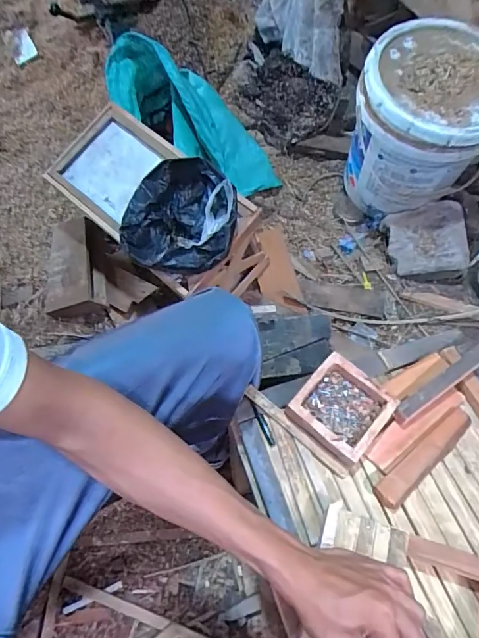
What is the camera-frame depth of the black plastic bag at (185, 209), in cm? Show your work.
Edge pixels: (183, 157), (182, 275)
Actual span parallel to the image plane ≈ 19.7 cm
Span in the image = √((183 - 182)² + (275 - 157)²) = 118 px
Focal length ≈ 440 px
Distance from the camera = focal length × actual span / span in the image = 440 × 19.7 / 118 = 73.5 cm
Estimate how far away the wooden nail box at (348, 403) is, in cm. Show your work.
Edge pixels: (307, 379), (376, 437)
Actual span parallel to the image plane ≈ 10.5 cm
Span in the image = √((376 - 307)² + (437 - 379)²) = 90 px
Distance from the camera = focal length × actual span / span in the image = 440 × 10.5 / 90 = 51.3 cm
